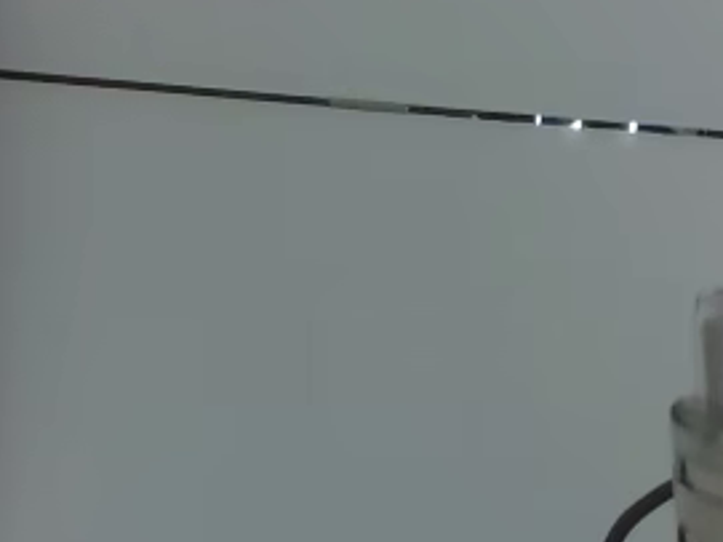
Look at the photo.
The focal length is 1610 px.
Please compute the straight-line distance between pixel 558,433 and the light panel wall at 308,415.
13.2 centimetres

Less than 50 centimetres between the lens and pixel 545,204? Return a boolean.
false

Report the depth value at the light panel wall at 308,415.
83.3 centimetres

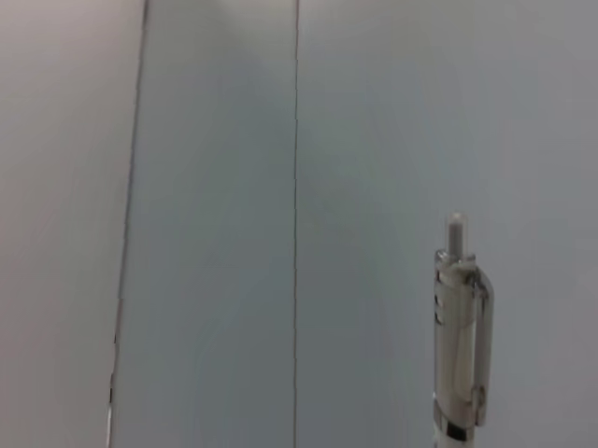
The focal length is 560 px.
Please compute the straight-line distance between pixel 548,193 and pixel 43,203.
69.0 centimetres

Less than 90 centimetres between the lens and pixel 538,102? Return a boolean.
true

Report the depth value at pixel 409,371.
47.0 centimetres

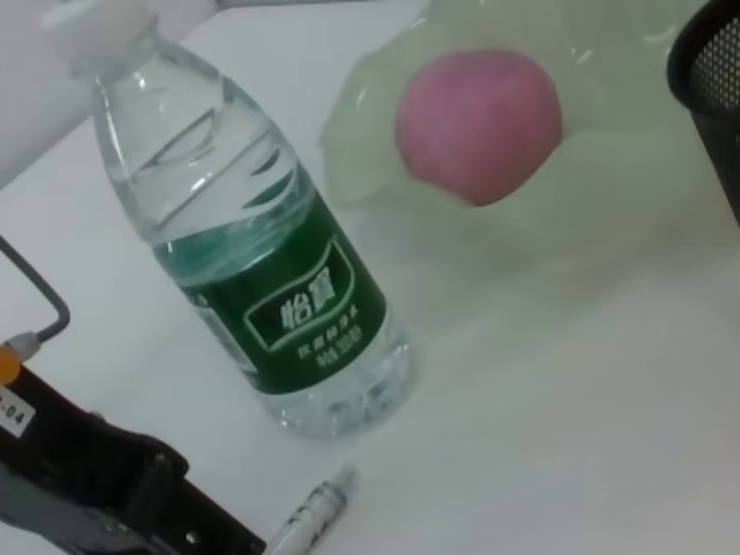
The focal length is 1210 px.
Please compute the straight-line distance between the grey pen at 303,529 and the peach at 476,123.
17.4 centimetres

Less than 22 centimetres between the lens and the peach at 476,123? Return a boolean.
false

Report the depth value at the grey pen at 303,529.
40.0 centimetres

